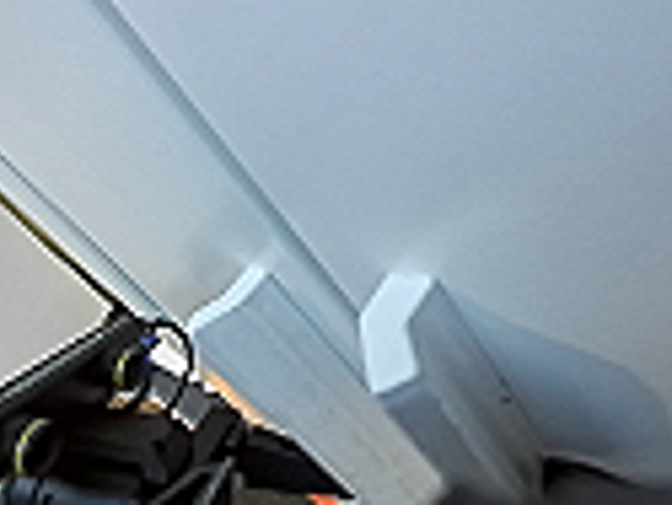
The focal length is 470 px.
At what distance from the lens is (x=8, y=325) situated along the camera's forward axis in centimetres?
171.3

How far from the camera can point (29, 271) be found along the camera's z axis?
1.76 metres

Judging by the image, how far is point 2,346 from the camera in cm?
170.3

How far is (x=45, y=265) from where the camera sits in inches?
70.36

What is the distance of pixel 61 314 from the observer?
182.4cm

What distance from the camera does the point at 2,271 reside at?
1.71 meters

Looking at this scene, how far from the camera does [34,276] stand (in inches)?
69.68
